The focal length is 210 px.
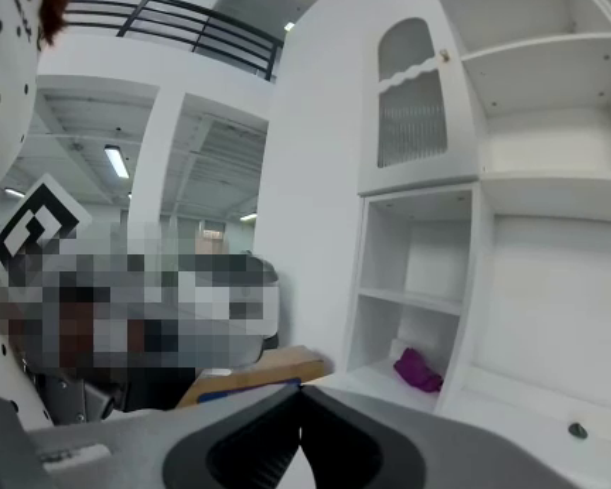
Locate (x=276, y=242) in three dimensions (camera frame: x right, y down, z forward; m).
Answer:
(-0.199, -0.016, 1.471)

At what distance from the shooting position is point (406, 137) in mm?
467

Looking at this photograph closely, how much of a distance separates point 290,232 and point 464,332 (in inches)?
43.40

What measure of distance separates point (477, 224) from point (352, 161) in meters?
0.713

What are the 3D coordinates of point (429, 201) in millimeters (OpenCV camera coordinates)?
(288, -107, 468)

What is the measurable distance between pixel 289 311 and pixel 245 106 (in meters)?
1.821

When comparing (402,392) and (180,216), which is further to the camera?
(180,216)

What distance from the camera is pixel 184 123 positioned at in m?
2.277

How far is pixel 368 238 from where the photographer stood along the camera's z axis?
1.814 ft

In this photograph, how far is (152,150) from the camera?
137.0 cm

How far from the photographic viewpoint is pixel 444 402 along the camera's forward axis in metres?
0.310

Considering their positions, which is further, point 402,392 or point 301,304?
point 301,304

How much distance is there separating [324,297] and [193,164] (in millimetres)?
3170

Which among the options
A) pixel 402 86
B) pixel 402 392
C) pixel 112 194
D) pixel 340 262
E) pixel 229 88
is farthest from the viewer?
pixel 112 194

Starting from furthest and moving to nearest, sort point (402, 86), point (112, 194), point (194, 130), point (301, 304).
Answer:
1. point (112, 194)
2. point (194, 130)
3. point (301, 304)
4. point (402, 86)

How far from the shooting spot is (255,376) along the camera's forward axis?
2.106 feet

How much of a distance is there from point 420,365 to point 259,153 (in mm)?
3153

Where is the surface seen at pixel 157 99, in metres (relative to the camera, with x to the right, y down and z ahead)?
(-1.146, -1.191, 1.378)

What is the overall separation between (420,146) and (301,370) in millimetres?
828

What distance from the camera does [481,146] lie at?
14.35 inches

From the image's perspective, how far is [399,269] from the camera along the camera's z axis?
2.144ft

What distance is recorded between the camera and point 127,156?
112.09 inches

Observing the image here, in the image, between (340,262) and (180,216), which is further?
(180,216)
